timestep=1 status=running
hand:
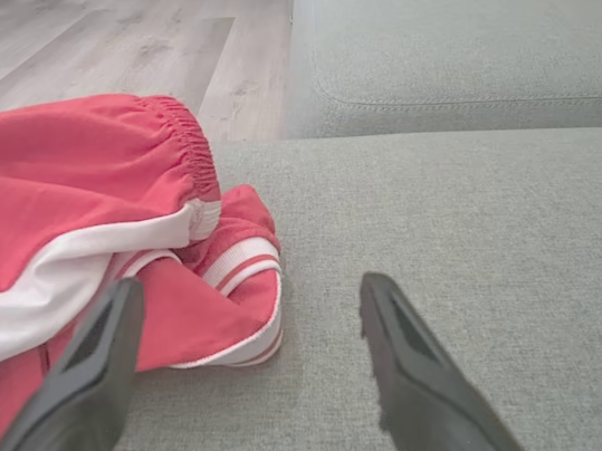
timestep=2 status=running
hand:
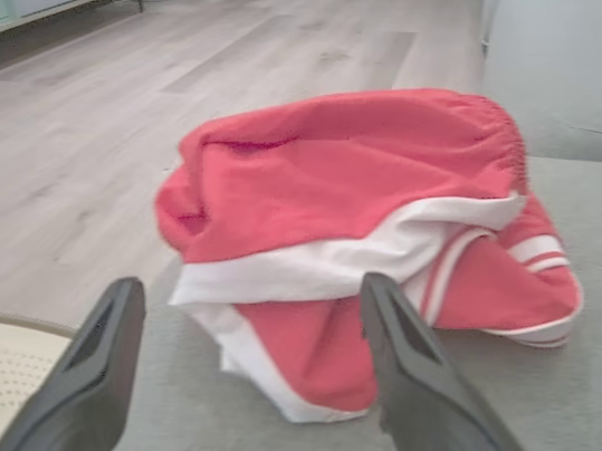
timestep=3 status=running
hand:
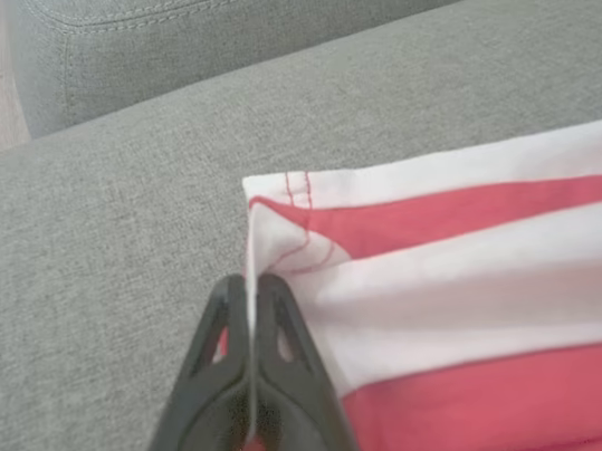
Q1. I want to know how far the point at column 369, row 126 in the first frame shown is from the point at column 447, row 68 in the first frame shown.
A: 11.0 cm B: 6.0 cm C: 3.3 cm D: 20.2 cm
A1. A

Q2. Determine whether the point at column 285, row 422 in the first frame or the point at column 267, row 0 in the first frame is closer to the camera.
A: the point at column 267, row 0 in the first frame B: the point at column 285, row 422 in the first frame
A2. B

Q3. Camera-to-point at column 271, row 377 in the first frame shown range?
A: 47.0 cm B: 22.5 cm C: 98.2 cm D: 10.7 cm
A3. B

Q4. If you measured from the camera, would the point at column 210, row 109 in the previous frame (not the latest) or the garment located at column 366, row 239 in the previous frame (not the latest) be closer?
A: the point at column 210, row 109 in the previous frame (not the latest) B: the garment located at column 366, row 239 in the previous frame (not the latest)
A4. B

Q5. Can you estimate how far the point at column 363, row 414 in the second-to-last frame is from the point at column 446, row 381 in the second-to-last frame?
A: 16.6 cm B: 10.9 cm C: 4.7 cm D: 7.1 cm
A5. A

